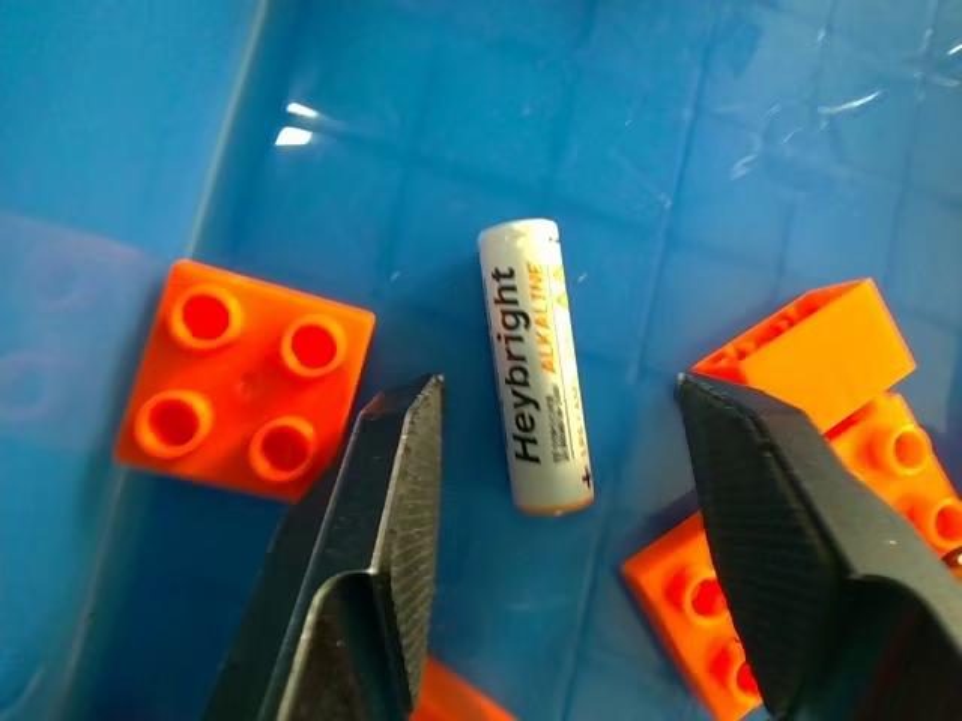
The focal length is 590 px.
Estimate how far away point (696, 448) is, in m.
0.10
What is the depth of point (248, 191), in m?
0.10
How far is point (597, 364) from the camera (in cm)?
11.7
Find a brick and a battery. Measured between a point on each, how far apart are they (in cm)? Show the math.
Brick: at (248, 394), depth ≈ 8.8 cm
Battery: at (535, 368), depth ≈ 10.1 cm
Offset across the image ≈ 4.4 cm
Depth offset = 10.1 - 8.8 = 1.3 cm
Distance = sqrt(offset across the image^2 + depth offset^2) = sqrt(4.4^2 + 1.3^2) = 4.6 cm
